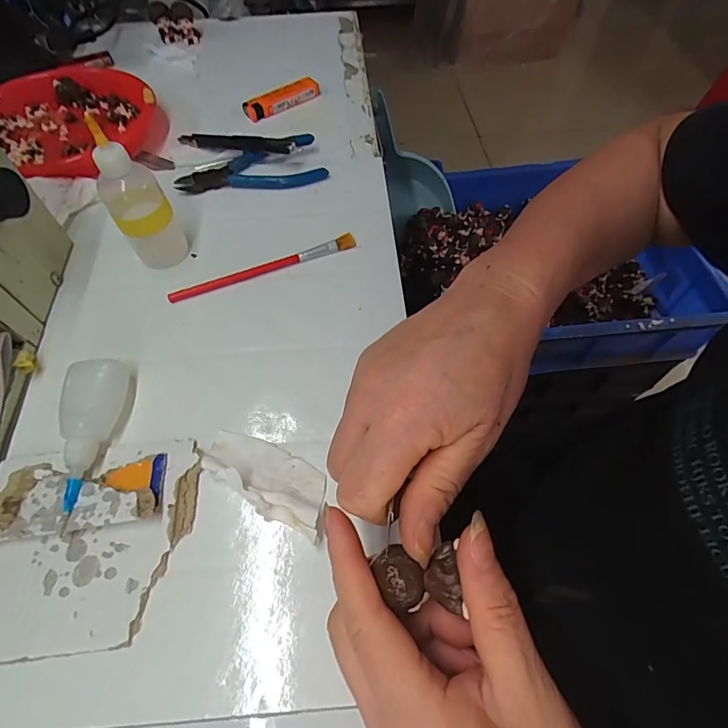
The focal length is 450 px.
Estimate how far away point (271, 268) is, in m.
0.329
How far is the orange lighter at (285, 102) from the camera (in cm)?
45.0
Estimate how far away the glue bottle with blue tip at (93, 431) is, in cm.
26.1
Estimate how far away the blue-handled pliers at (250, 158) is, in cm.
38.6
